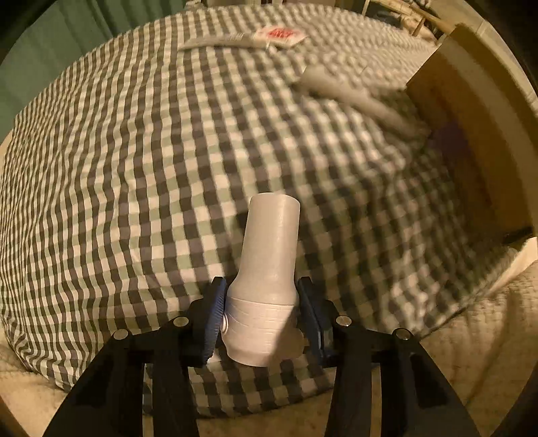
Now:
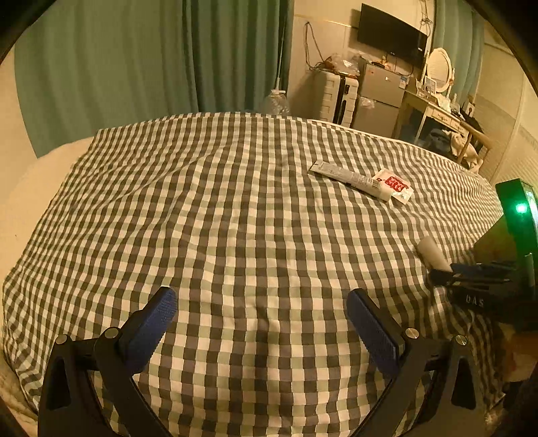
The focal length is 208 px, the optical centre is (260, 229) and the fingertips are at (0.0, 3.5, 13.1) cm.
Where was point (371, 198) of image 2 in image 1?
[244, 50]
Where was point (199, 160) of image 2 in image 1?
[84, 88]
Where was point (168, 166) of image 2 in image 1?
[65, 107]
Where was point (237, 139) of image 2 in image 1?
[116, 56]
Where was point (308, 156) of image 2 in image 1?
[181, 39]
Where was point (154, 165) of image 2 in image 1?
[56, 113]
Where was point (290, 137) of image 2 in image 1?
[163, 32]
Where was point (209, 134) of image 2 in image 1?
[95, 64]
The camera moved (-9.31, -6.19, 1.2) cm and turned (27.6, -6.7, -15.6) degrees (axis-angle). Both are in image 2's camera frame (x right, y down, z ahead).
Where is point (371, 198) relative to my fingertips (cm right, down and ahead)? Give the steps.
Same point in image 1: (244, 50)
Lens distortion: too large to triangulate
Estimated depth ~ 24.0 cm
Right of the camera ~ 14.4 cm
Down from the camera ~ -4.0 cm
From the fingertips = (right, down, depth) - fingertips = (14.4, -4.0, 24.0) - (0.0, 3.5, 13.1) = (14.4, -7.5, 10.9) cm
Between the fingers? no
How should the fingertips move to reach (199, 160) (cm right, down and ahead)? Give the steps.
Same point in image 1: (84, 88)
Lens distortion: too large to triangulate
Estimated depth ~ 25.9 cm
Right of the camera ~ -8.2 cm
Down from the camera ~ -9.2 cm
From the fingertips = (right, down, depth) - fingertips = (-8.2, -9.2, 25.9) - (0.0, 3.5, 13.1) = (-8.2, -12.7, 12.8) cm
Between the fingers? no
